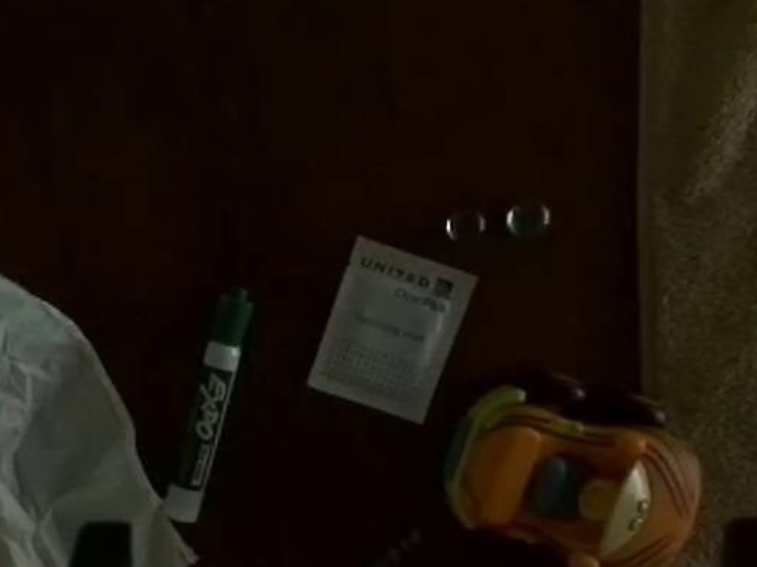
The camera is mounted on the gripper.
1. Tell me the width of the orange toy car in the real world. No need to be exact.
78 mm.
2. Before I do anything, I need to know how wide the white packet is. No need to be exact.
63 mm.
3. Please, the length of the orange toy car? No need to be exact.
117 mm.
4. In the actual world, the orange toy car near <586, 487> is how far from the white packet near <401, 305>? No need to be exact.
126 mm.
